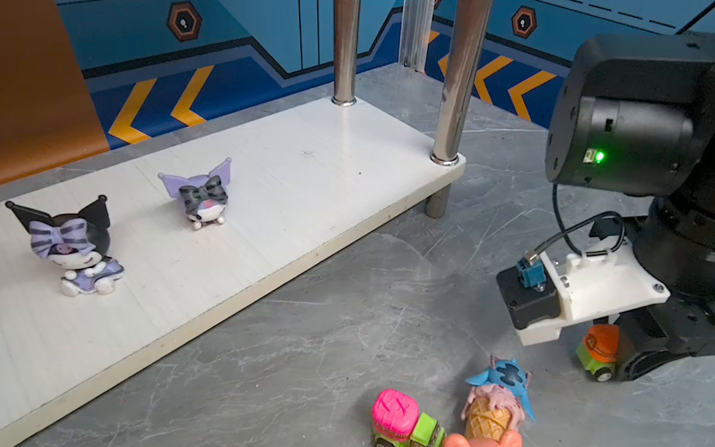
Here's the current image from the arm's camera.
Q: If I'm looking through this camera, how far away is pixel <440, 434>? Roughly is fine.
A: About 26 cm from the camera.
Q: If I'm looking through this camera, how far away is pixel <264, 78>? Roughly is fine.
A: About 69 cm from the camera.
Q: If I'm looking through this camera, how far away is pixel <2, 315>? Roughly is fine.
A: About 26 cm from the camera.
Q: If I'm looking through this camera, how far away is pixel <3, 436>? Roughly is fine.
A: About 21 cm from the camera.
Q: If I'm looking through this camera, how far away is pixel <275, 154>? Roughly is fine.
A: About 42 cm from the camera.
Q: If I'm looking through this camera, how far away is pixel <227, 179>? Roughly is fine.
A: About 32 cm from the camera.
